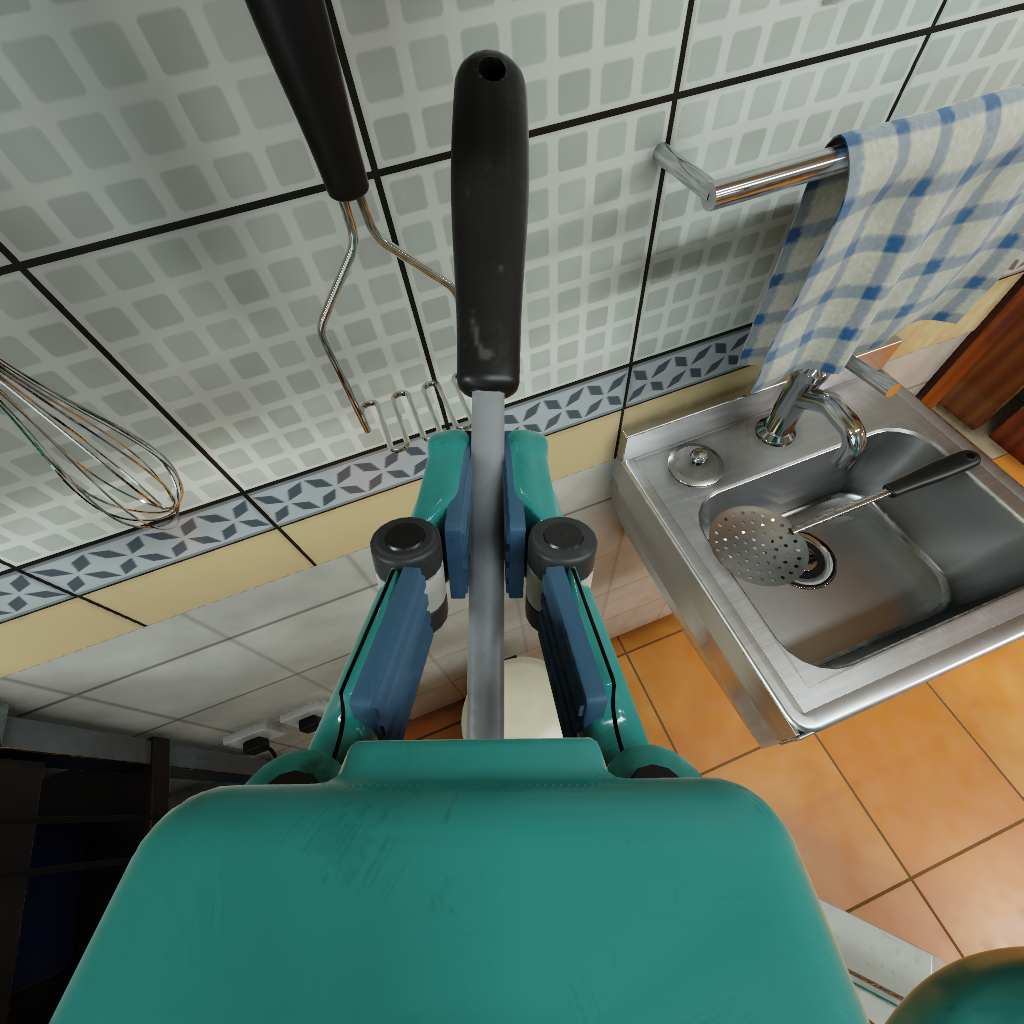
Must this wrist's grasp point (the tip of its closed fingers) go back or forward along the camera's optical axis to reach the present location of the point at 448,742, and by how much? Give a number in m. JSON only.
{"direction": "back", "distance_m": 0.075}

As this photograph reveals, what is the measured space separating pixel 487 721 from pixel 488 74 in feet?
0.664

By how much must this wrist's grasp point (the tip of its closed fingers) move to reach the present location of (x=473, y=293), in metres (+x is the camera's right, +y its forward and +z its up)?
(-0.004, 0.000, 0.057)

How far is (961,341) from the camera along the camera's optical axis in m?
0.719

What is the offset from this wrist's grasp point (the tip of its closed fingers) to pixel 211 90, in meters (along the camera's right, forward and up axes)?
(-0.140, 0.098, 0.200)

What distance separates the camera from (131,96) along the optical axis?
22.6 cm

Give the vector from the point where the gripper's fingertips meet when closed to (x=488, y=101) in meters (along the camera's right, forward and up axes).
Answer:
(-0.001, 0.015, 0.124)

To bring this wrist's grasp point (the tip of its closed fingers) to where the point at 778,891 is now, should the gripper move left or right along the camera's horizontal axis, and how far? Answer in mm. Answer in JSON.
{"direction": "right", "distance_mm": 32}

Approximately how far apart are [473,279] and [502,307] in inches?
0.47

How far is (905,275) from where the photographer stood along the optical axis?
1.340 feet

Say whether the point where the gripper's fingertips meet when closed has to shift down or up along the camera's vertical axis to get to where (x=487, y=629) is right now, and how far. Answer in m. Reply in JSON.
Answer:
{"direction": "down", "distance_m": 0.035}

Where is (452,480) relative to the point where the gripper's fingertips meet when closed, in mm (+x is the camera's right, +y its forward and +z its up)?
(-8, -18, 2)

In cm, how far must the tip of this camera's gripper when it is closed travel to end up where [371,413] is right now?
32.4

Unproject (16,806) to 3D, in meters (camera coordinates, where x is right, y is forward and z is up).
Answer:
(-0.589, 0.569, -0.350)

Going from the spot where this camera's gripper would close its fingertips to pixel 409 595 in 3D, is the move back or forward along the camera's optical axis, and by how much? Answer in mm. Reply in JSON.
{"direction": "back", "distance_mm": 45}

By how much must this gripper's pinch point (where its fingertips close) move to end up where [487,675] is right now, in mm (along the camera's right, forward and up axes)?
(1, -19, -45)

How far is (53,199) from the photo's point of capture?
9.62 inches

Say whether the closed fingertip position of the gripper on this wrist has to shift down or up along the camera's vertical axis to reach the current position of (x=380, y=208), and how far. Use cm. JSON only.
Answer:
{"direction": "up", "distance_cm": 18.5}

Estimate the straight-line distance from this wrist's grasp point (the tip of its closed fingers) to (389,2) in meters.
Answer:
0.264
